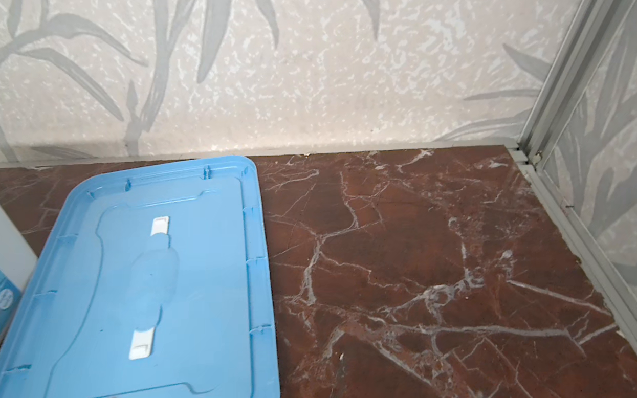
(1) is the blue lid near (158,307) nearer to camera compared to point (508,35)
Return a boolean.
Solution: True
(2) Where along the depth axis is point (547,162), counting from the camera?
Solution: 21 inches
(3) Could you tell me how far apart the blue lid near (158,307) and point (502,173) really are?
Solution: 17 inches
